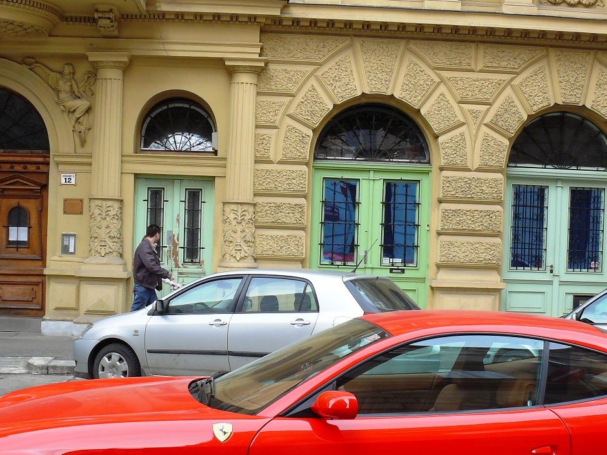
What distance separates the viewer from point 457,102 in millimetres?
15910

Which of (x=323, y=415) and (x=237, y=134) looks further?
(x=237, y=134)

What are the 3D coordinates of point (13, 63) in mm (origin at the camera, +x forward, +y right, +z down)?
(16032, -4695, -2654)

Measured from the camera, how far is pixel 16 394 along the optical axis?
5.11 metres

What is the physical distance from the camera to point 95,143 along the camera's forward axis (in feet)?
52.0

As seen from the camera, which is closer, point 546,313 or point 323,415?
point 323,415

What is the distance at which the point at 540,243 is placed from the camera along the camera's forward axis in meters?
16.3

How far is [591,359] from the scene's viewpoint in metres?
4.46

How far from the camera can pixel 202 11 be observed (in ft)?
51.4

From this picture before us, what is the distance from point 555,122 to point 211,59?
19.4 ft

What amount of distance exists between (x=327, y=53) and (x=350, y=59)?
395 mm

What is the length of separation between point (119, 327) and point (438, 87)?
25.0 ft

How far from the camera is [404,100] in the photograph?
626 inches

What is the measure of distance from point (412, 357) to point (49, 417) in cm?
166

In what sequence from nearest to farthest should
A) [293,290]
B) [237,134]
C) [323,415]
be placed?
[323,415] < [293,290] < [237,134]

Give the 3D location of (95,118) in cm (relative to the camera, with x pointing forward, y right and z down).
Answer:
(1594, -338, -177)

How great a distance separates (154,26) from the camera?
52.0 feet

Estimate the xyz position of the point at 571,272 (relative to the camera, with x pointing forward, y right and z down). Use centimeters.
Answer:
(1633, 461, 77)

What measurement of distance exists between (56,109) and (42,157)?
0.83 metres

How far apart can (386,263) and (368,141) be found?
208cm

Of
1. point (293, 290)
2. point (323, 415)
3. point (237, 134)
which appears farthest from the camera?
point (237, 134)

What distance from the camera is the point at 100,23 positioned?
50.6ft
